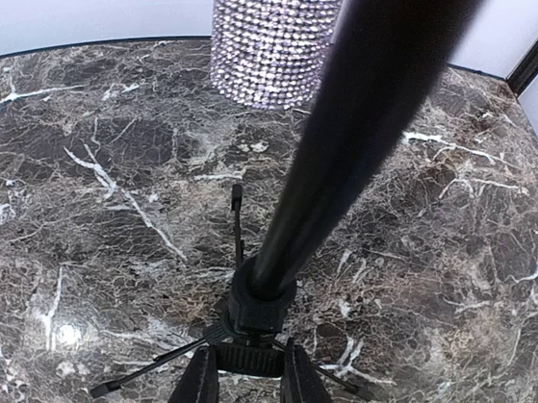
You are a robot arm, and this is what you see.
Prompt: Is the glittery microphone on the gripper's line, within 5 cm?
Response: No

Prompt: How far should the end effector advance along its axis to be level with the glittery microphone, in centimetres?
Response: About 2.1 cm

